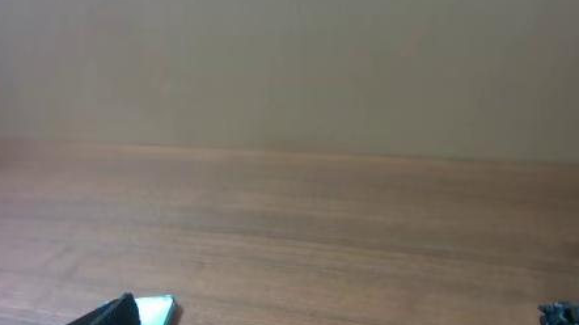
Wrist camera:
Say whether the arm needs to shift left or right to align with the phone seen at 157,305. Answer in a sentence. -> With the gripper as reference, the phone seen at 157,305 sits to the left.
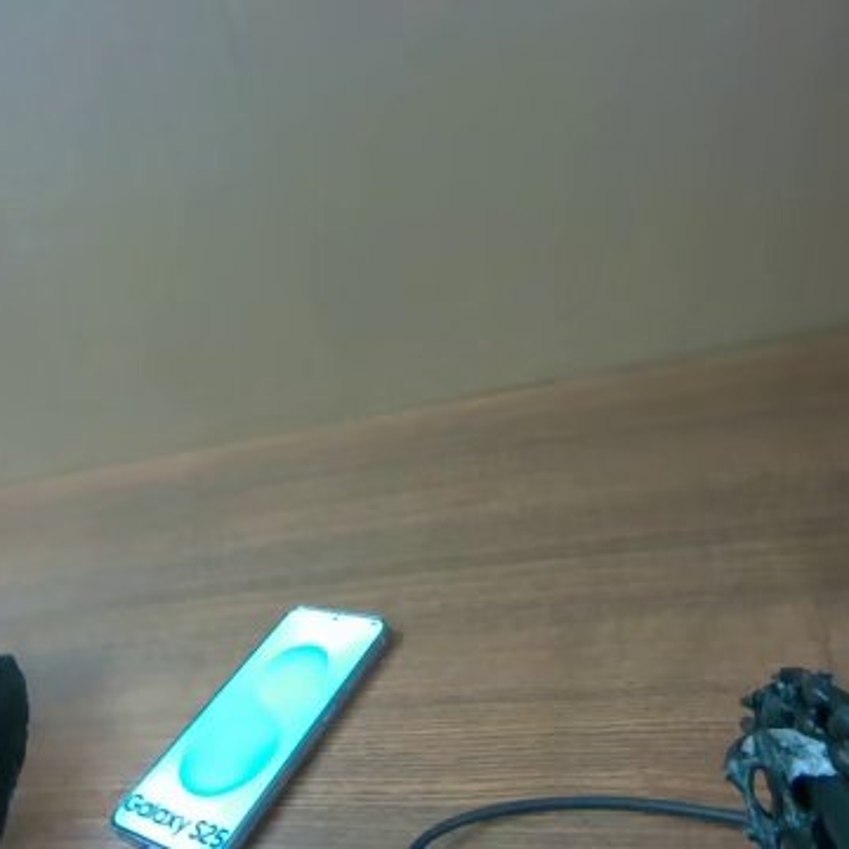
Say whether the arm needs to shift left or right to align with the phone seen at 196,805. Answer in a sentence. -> With the gripper as reference, the phone seen at 196,805 sits to the left.
